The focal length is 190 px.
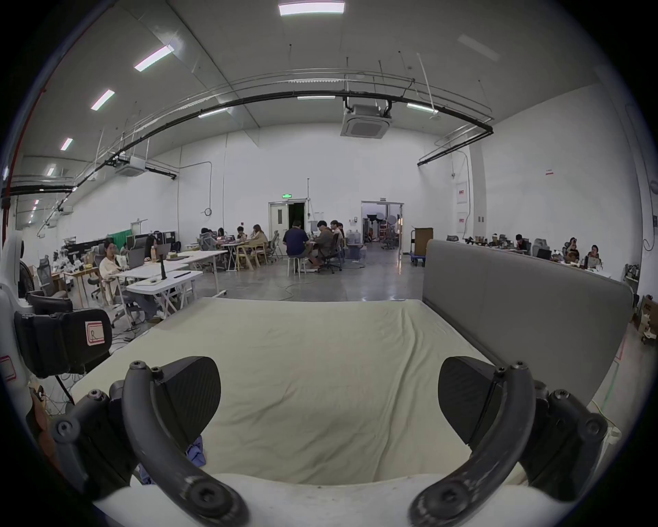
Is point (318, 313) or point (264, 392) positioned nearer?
point (264, 392)

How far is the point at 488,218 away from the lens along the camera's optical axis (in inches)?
227.61

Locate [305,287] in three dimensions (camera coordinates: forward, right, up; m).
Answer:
(3.659, -0.439, -0.448)

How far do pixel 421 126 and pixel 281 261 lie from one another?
7384mm

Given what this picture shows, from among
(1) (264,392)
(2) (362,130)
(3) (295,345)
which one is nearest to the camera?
(1) (264,392)

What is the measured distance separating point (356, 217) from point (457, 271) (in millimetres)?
6283

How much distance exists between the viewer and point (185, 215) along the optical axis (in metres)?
6.80

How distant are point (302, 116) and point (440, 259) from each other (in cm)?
720.8

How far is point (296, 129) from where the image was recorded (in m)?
6.35

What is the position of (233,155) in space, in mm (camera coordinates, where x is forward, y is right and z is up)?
(6434, -3839, 4329)

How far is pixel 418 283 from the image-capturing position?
3.77m

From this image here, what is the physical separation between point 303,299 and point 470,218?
6980mm

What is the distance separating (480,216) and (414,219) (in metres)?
2.78

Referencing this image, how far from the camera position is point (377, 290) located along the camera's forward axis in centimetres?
342.2

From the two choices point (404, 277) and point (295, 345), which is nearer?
point (295, 345)

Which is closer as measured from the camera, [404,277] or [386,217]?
[404,277]

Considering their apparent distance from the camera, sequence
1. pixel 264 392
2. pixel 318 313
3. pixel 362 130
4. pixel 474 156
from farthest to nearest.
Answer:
pixel 474 156 > pixel 362 130 > pixel 318 313 > pixel 264 392

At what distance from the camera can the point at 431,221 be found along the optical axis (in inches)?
280.12

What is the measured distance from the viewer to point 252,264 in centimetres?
543.7

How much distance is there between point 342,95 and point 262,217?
5.24 m

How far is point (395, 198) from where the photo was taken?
6.95m

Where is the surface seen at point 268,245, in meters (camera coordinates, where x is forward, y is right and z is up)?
(6.079, -1.964, 0.577)

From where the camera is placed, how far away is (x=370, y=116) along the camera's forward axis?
3.10 meters
